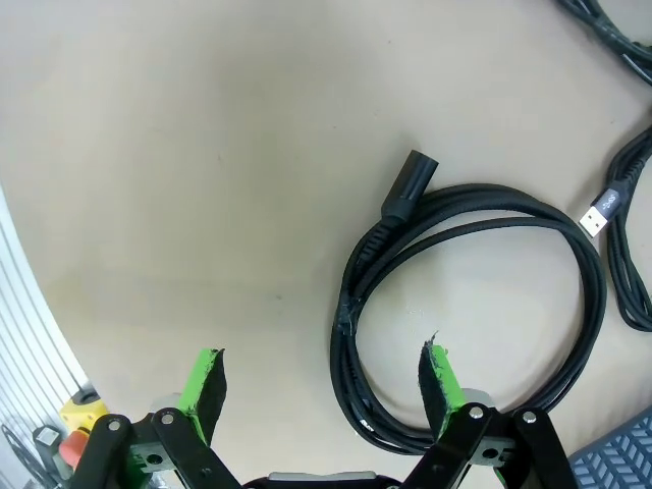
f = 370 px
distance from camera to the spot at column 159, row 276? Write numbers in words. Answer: seven inches
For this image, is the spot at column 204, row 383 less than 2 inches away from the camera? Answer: no
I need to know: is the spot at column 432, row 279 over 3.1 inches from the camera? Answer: yes
